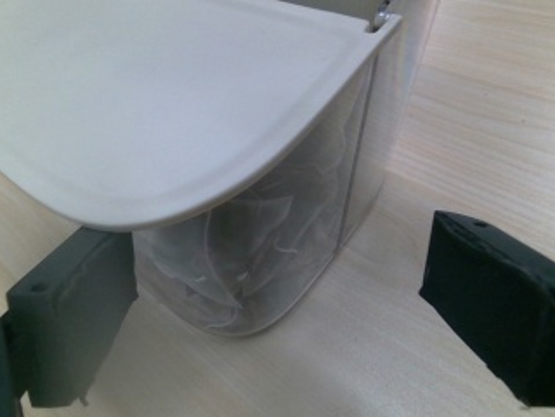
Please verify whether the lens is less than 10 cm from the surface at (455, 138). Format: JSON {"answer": false}
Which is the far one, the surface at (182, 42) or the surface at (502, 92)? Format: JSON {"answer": "surface at (502, 92)"}
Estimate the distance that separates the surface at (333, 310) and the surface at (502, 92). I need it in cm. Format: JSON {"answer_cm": 20.1}
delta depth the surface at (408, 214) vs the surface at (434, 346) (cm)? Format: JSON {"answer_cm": 4.3}
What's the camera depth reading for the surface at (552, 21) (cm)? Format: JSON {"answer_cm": 32.0}
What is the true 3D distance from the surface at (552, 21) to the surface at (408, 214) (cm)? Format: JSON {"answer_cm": 24.0}
